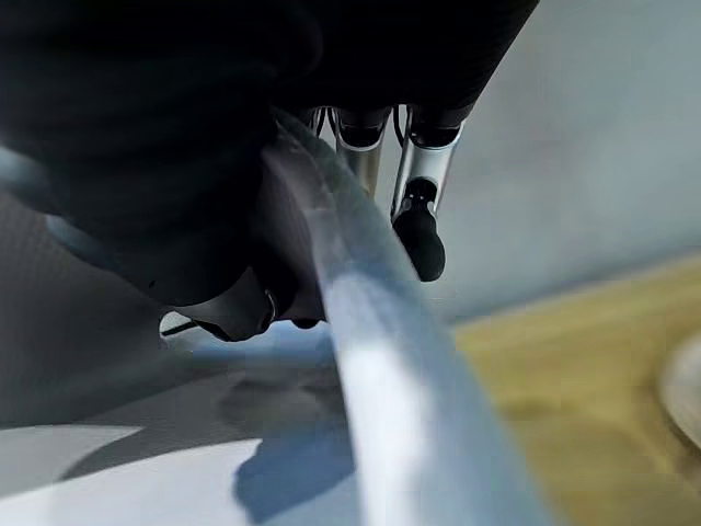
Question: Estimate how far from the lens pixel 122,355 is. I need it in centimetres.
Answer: 13.4

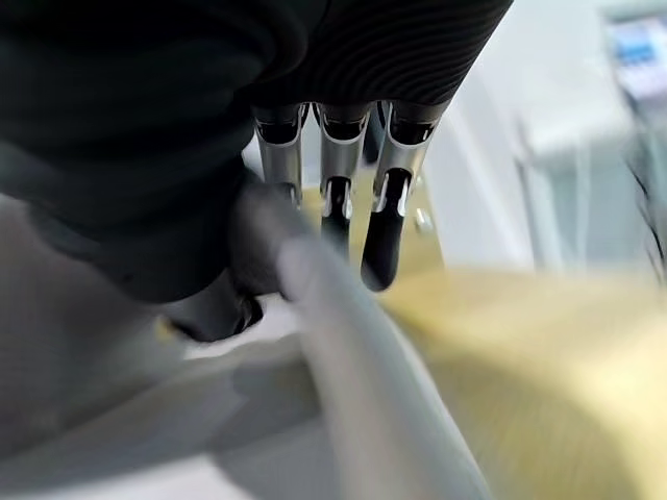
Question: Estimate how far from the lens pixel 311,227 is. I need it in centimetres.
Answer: 8.6

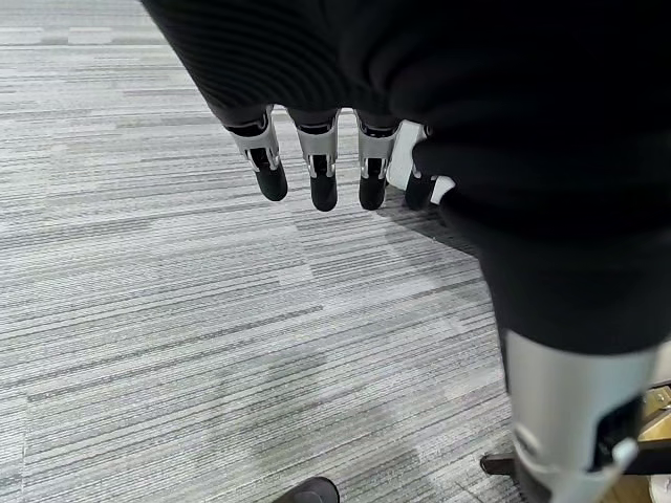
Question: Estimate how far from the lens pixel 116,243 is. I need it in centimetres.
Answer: 62.3

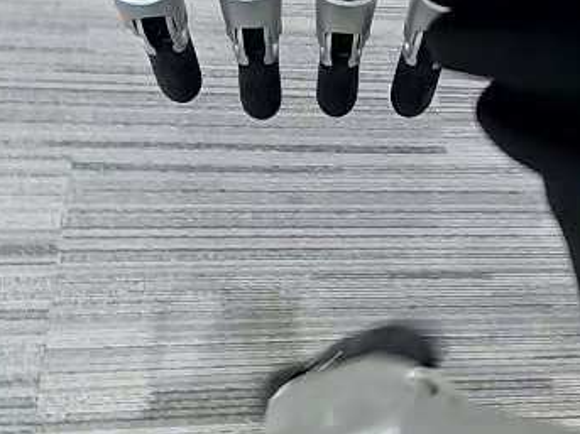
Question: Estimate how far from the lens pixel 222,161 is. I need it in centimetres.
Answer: 62.9

